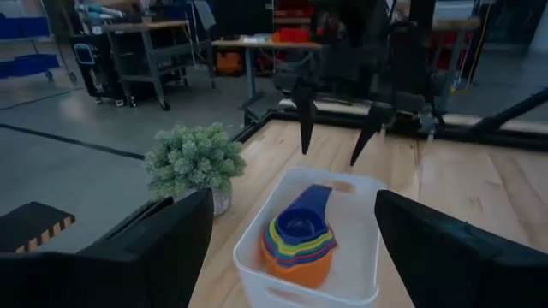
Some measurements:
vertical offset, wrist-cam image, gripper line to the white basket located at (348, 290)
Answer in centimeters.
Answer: 19.1 down
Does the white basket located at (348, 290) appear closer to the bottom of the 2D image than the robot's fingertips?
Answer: yes
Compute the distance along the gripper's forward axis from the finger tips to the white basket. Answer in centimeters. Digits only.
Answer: 14.4
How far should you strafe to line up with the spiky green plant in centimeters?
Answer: 12.0 to the left
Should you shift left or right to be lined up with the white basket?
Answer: right
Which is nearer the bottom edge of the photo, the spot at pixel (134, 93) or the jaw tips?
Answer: the jaw tips
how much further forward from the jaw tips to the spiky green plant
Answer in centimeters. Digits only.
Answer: 25.1
